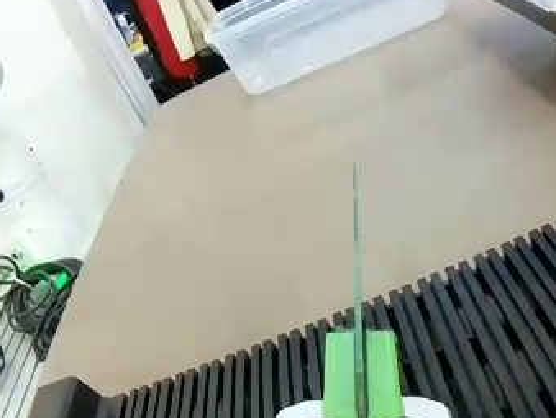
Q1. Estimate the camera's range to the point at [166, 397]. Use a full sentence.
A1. The depth of the point at [166, 397] is 30.6 cm.

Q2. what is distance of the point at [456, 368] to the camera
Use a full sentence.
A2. The picture puts the point at [456, 368] at a depth of 23.7 cm.

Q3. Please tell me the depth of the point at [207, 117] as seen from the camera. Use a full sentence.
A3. The camera sees the point at [207, 117] at a depth of 79.9 cm.

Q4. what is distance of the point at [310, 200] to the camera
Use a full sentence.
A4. The range from the camera to the point at [310, 200] is 46.7 cm.

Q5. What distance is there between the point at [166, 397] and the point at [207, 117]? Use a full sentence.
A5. The distance of the point at [166, 397] from the point at [207, 117] is about 54.3 cm.

